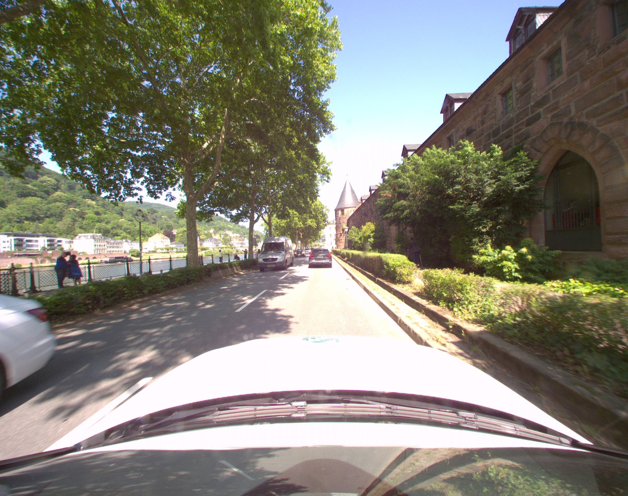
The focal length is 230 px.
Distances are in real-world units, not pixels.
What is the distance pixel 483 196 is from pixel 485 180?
2.71 feet

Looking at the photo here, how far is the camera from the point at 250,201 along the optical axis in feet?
103

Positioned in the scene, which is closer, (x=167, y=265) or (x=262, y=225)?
(x=167, y=265)

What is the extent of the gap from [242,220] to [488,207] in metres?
39.3

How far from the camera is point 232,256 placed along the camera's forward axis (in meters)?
33.7

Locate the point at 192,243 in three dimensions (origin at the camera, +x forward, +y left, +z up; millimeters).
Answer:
(15369, 8261, 224)

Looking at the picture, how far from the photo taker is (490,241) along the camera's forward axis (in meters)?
9.34

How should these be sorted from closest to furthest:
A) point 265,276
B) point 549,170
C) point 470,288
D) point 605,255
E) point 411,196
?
1. point 470,288
2. point 605,255
3. point 549,170
4. point 411,196
5. point 265,276

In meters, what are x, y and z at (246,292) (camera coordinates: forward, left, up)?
(8.39, 2.57, -1.63)

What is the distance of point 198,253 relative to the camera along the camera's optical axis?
15838mm

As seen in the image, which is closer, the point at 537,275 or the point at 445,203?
the point at 537,275

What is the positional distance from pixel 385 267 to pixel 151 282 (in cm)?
876

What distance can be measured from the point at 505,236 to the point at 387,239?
1955 cm

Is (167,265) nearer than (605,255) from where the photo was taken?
No

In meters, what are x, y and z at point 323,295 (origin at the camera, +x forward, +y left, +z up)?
(7.55, -0.15, -1.54)

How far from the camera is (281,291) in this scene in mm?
8261

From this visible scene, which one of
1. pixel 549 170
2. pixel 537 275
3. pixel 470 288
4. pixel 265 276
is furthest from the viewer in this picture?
pixel 265 276

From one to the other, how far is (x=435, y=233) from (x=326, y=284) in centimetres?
679

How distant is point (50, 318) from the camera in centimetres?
273

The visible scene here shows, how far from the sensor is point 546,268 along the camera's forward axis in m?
8.30

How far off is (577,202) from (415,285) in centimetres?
673

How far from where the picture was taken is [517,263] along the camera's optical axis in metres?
7.93

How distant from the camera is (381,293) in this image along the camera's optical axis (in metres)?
6.70
